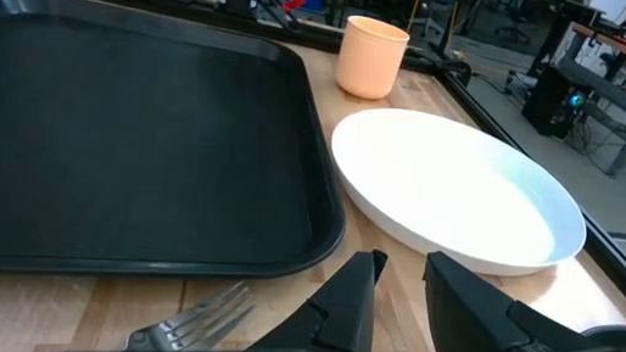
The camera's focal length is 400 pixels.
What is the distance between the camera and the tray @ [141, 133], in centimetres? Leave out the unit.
35.1
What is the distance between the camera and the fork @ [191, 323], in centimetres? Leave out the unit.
21.6
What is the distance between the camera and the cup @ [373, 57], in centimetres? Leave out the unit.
51.8
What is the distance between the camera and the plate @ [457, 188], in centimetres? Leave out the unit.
43.5
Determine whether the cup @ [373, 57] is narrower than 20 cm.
Yep
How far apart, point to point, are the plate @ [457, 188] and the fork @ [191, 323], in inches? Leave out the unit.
12.0
